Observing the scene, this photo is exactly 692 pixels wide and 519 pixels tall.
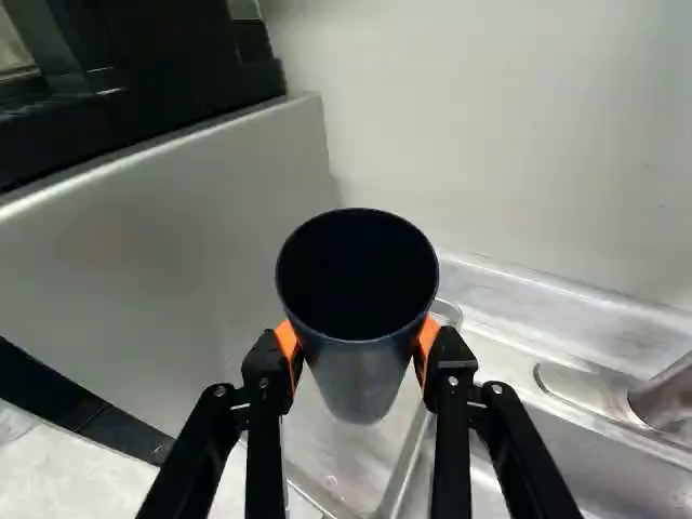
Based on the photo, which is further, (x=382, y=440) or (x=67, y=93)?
(x=382, y=440)

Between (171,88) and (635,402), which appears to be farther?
(635,402)

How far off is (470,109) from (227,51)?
26.9 cm

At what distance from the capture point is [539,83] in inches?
10.46

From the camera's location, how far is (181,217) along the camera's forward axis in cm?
21.4

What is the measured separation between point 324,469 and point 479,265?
353mm

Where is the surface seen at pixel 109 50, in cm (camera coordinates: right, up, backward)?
(-17.2, 15.4, -17.1)

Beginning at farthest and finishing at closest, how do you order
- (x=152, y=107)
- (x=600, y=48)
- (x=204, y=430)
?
(x=600, y=48) → (x=152, y=107) → (x=204, y=430)

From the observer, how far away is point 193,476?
8.8 centimetres

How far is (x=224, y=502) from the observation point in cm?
28.3

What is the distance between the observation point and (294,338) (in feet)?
0.482

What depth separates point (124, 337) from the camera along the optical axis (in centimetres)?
20.1

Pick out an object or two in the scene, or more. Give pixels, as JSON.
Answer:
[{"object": "dark cup", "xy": [361, 372]}]

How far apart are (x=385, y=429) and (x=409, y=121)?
40.6 cm

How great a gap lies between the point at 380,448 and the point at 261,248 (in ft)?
0.917

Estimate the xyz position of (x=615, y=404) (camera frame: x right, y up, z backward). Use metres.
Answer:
(0.337, -0.174, -0.326)

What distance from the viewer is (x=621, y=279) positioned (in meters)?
0.342

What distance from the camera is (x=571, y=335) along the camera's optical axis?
1.295ft
